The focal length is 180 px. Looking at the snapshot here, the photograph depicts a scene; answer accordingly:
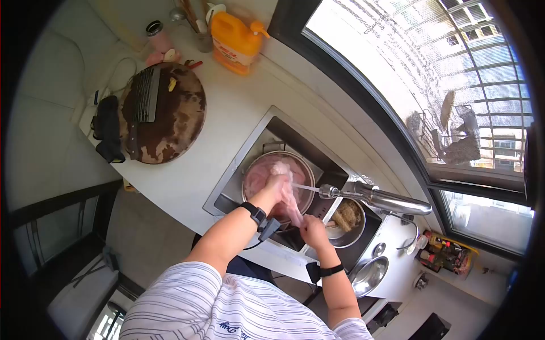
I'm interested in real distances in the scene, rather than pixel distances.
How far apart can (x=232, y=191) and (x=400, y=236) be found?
94.8 cm

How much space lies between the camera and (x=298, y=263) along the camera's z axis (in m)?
0.603

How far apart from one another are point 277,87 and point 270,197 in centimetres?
33.9

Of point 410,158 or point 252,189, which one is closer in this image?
point 410,158

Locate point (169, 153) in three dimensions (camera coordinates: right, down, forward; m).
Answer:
(-0.300, -0.040, 0.452)

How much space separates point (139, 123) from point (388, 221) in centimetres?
110.6

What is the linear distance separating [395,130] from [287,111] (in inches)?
13.82

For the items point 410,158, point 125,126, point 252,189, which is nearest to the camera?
point 125,126

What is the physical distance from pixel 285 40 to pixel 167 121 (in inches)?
15.83

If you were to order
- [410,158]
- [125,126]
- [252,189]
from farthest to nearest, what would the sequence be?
[252,189], [410,158], [125,126]

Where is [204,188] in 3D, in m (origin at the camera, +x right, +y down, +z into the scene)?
(-0.209, 0.068, 0.517)

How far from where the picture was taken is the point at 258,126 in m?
0.541

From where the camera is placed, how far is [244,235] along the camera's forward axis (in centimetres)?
38.9

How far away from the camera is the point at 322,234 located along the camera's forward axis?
0.481 m

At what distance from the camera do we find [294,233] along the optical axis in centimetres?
72.8

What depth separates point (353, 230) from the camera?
2.424ft

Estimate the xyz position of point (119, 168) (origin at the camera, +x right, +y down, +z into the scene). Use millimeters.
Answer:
(-542, 8, 448)

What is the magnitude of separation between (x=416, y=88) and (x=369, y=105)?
0.398 metres

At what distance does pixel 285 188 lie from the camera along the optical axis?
0.531 meters

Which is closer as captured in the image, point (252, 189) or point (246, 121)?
point (246, 121)

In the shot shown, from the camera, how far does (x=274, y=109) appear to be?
0.547 m

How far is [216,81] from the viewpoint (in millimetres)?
487
